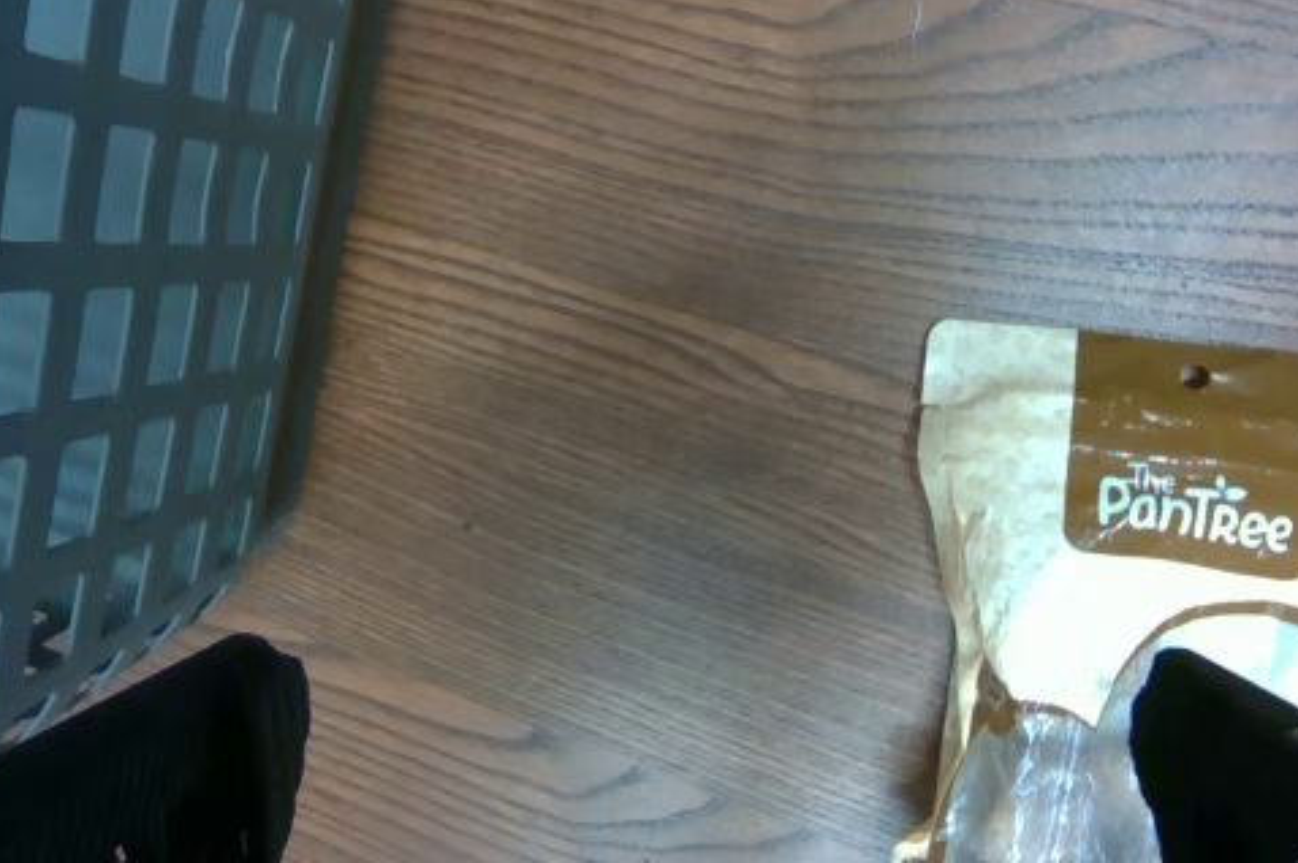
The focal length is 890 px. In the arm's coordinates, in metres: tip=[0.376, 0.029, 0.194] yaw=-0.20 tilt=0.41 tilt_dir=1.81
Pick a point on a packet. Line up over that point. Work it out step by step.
Packet: pixel (1204, 497)
Going straight down, the gripper lands at: (816, 430)
Gap right in the image ≈ 0.110 m
Gap up in the image ≈ -0.010 m
Image right, in the arm's axes = (cos(yaw), sin(yaw)) = (cos(-0.20), sin(-0.20)) = (0.980, -0.199)
Image up, in the arm's axes = (-sin(yaw), cos(yaw)) = (0.199, 0.980)
Move = gap right * image right + gap up * image up = 0.110 * (0.980, -0.199) + (-0.010) * (0.199, 0.980) = (0.106, -0.032) m
Target = tip + move = (0.376, 0.029) + (0.106, -0.032) = (0.482, -0.003) m
Distance to move = sqrt(0.106^2 + (-0.032)^2) = 0.111 m
Lined up to begin with (within 0.02 m)? 0.111 >= 0.02, so no
